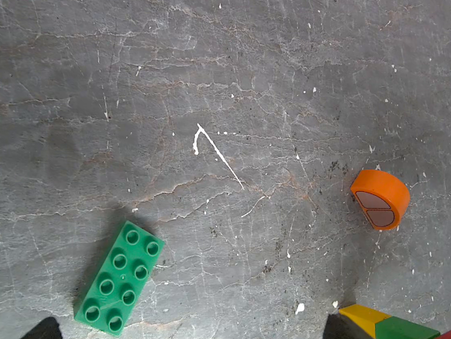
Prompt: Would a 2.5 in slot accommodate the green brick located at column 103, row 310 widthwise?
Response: Yes.

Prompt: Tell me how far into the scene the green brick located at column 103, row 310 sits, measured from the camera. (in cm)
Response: 17.2 cm.

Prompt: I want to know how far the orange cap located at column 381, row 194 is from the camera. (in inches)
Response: 11.6 in.

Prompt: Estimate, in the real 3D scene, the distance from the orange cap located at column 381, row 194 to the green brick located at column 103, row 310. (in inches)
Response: 11.5 in.

